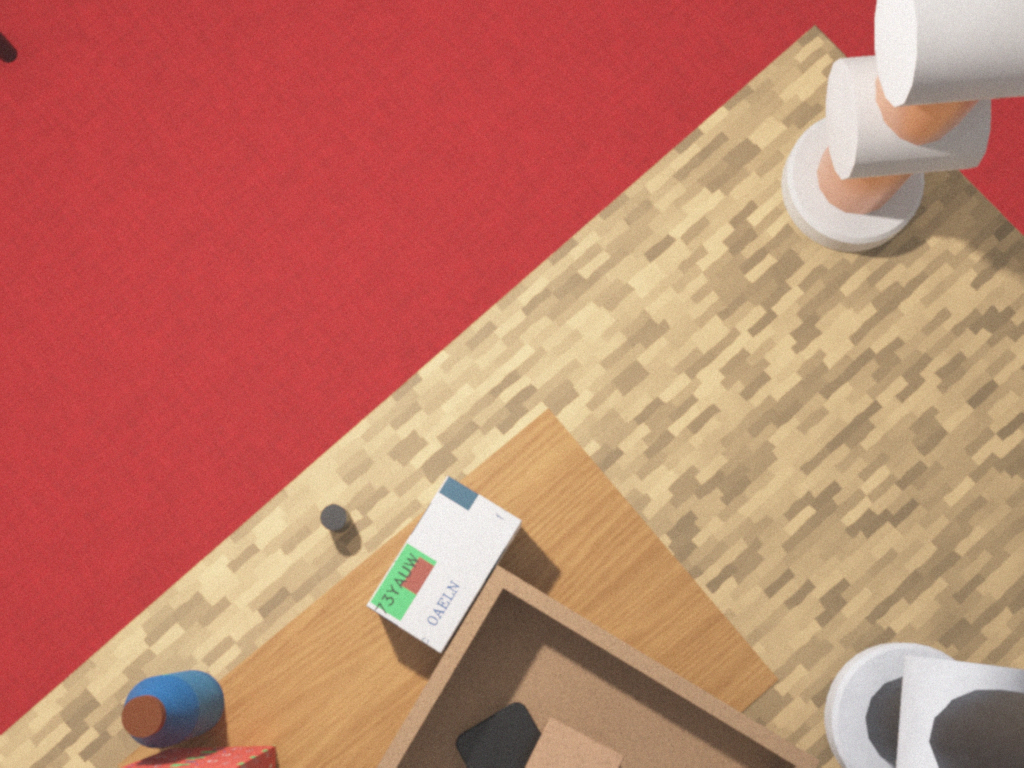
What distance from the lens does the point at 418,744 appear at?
117.2cm

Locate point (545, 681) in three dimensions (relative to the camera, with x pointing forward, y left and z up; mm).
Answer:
(1180, -29, -255)

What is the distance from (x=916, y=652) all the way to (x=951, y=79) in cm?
49.9

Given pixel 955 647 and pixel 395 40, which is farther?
pixel 395 40

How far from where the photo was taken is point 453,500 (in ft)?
3.731

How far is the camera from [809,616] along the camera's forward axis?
119.3 cm

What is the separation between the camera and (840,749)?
1.143 m

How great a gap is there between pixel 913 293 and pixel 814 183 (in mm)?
135

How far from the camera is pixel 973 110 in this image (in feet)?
3.373

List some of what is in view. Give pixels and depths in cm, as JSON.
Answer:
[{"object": "bottle", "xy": [172, 708], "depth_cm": 104.5}, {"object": "cylinder", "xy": [335, 518], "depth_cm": 117.0}]

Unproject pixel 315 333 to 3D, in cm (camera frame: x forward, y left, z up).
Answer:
(203.5, 29.0, 7.5)

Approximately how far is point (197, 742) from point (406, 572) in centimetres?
24.1

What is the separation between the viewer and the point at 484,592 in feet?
3.679

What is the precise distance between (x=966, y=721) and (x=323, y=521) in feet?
1.767

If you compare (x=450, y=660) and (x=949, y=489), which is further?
(x=949, y=489)

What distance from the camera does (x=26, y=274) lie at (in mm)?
2049

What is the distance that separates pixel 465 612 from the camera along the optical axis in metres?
1.123

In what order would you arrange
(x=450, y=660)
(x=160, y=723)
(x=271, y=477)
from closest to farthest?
(x=160, y=723) → (x=450, y=660) → (x=271, y=477)
